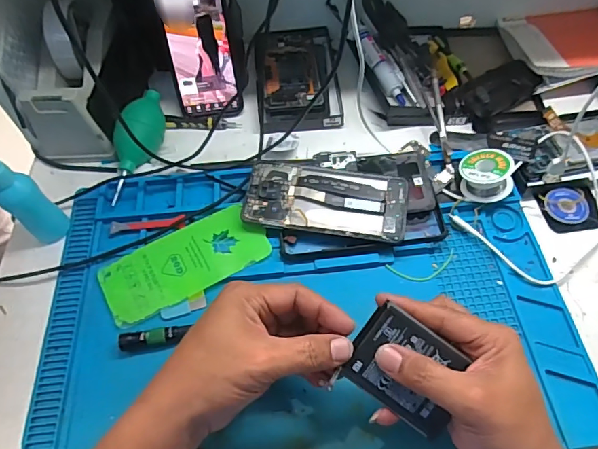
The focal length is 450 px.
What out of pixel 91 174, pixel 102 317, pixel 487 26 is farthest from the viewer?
pixel 487 26

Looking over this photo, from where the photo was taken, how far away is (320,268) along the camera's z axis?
17.30 inches

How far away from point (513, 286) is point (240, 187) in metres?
0.298

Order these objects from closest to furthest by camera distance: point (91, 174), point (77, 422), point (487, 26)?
point (77, 422)
point (91, 174)
point (487, 26)

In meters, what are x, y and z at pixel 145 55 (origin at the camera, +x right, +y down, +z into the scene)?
(-0.189, -0.209, 0.577)

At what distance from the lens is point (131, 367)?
40.0 centimetres

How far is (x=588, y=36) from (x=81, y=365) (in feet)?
2.576

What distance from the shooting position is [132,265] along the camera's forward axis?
0.446 meters

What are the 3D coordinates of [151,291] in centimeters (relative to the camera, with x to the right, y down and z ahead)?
(-13.7, 6.4, 43.0)

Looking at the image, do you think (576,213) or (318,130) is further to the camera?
(318,130)

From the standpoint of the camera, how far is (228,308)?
1.022 ft

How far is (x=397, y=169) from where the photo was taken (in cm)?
48.0

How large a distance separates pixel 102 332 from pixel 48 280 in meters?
0.086

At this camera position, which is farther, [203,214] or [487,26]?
[487,26]

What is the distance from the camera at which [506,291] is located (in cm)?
42.2

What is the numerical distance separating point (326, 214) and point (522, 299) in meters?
0.207

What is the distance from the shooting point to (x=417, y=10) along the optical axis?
624mm

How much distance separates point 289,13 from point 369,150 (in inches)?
9.34

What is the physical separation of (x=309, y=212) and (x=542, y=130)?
0.307 m

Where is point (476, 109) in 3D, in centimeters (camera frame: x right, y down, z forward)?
(21.8, -14.1, 53.7)

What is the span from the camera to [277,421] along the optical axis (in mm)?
365

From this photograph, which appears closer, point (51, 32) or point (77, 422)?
point (77, 422)

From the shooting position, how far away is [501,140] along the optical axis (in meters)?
0.506
